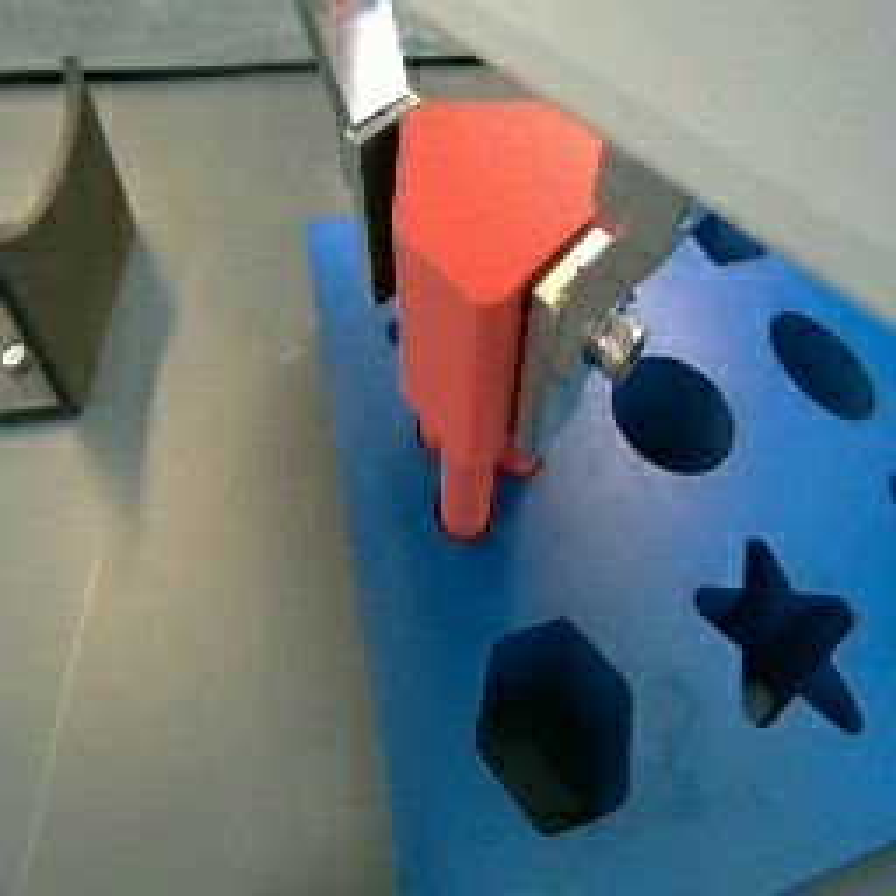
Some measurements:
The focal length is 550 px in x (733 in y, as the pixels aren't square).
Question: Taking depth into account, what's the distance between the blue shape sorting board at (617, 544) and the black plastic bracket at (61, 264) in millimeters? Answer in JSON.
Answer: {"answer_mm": 258}

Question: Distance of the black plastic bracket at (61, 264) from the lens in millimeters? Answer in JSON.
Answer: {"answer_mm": 249}

